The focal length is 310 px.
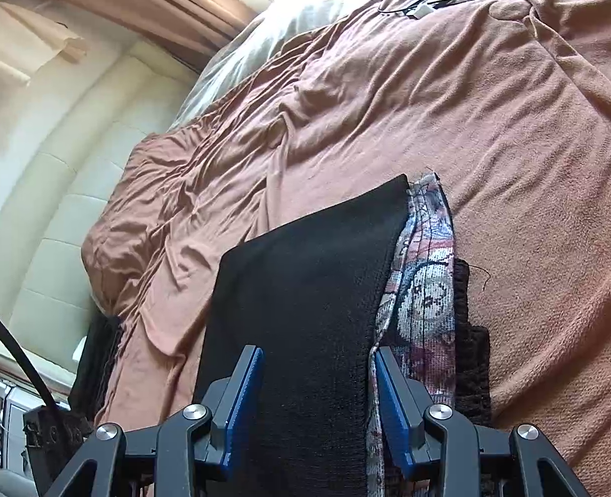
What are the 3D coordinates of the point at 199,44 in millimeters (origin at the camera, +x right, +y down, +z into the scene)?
(-531, -1035, 1237)

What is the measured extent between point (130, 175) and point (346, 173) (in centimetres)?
89.9

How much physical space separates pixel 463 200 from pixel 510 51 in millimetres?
166

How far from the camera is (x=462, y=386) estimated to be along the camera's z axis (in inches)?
4.45

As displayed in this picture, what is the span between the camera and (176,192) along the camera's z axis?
0.726 m

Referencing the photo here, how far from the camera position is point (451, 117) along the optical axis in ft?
0.708

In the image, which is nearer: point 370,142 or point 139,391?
point 370,142

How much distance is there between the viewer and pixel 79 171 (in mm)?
1006

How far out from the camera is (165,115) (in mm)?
1385

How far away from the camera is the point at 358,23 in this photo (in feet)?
1.531

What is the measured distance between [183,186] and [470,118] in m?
0.626

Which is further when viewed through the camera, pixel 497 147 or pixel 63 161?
pixel 63 161

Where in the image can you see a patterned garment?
(426,298)

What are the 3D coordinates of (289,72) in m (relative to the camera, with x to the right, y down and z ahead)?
(-0.036, -0.366, 0.566)

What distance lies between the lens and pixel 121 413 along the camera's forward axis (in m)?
0.451

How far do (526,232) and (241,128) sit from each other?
1.832 feet

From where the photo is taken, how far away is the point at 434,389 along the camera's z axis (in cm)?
12.0

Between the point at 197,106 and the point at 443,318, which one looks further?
the point at 197,106
